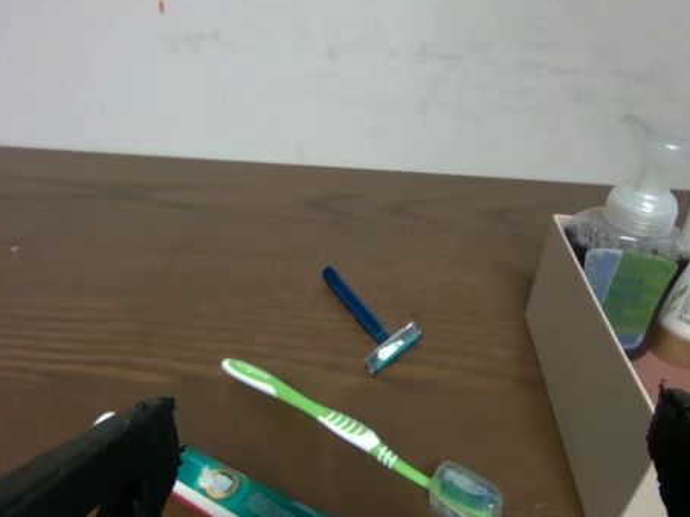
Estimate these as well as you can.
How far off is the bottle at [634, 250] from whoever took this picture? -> 12.0 inches
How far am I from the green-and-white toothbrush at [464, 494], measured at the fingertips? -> 6.8 inches
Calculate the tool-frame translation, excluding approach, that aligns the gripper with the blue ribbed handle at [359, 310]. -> 1.4 inches to the left and 5.3 inches down
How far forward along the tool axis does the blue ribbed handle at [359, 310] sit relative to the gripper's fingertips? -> 9.4 inches
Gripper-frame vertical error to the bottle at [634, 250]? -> 2.6 inches down
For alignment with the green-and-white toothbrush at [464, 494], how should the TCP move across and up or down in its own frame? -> 1.1 inches to the right and 5.6 inches down
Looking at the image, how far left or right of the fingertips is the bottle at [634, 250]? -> 5.6 inches to the right
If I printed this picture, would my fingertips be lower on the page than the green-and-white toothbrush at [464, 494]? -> no
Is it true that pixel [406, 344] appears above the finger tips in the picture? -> yes
